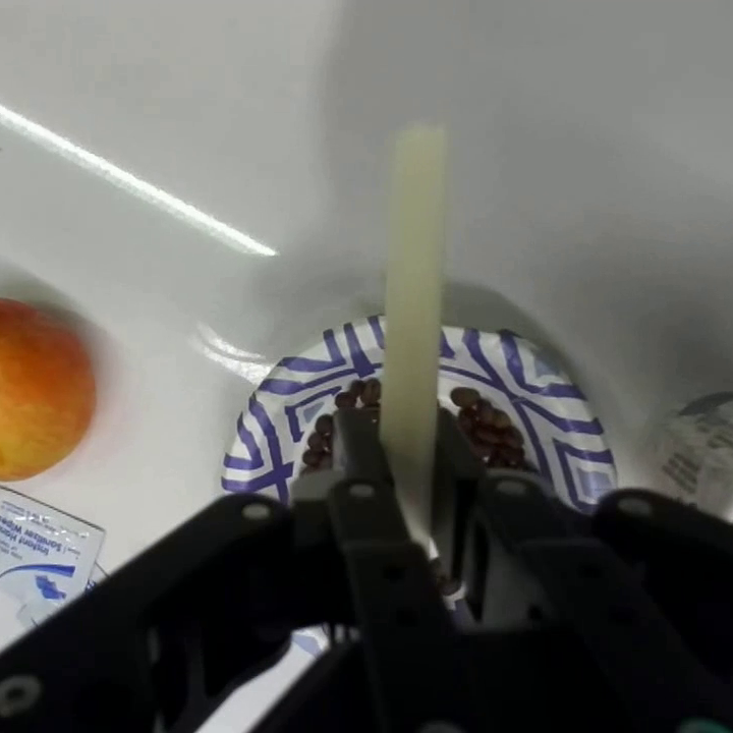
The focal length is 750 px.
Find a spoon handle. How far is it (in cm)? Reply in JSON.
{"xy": [416, 275], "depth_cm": 15.6}
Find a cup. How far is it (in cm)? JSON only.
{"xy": [711, 453], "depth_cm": 23.4}
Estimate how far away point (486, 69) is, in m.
0.30
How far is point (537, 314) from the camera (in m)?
0.31
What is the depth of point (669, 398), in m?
0.30
